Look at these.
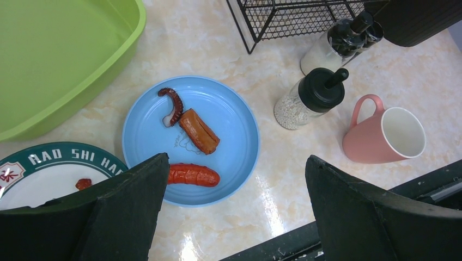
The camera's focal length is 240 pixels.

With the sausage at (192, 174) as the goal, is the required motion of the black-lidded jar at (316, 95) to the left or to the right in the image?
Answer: left
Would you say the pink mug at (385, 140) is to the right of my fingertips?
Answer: yes
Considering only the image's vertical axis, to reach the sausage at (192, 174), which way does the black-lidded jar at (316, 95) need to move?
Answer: down
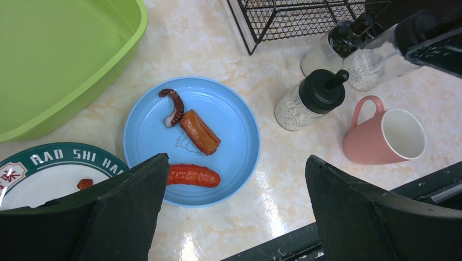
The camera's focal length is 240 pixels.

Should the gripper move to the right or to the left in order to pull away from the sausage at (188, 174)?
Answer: right
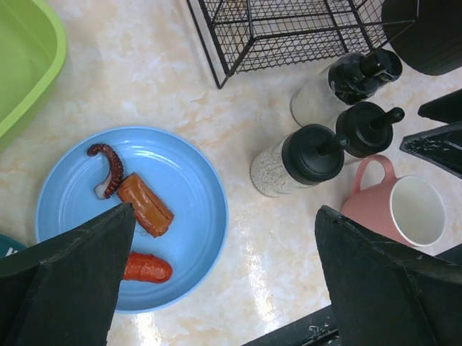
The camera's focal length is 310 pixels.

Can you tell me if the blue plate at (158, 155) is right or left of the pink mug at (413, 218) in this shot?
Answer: left
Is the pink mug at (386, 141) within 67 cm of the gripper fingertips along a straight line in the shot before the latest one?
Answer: yes
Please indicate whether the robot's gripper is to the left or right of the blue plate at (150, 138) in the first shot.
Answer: right
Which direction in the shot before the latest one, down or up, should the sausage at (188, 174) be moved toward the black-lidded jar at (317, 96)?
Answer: up
